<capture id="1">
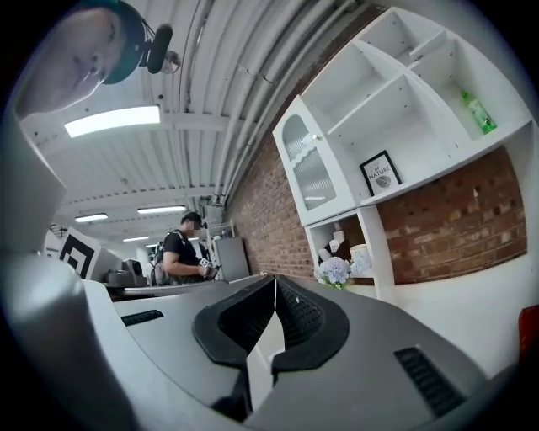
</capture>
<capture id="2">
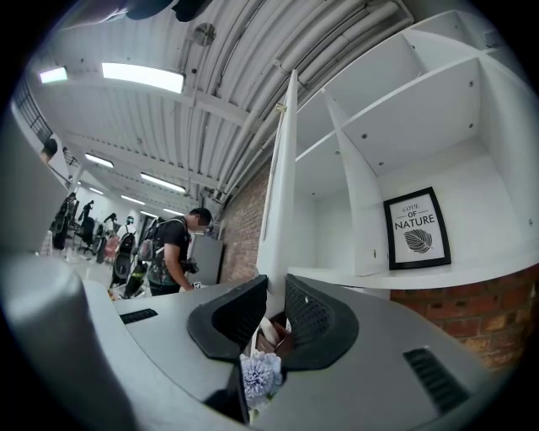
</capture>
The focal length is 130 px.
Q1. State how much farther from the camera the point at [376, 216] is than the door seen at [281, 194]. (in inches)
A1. 4.0 inches.

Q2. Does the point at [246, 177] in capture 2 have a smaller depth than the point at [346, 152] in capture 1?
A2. No.

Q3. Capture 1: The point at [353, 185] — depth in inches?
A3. 16.9 inches.

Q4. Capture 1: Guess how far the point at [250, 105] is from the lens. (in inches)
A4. 48.4 inches.

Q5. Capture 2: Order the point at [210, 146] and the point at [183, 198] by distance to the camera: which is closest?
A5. The point at [210, 146].

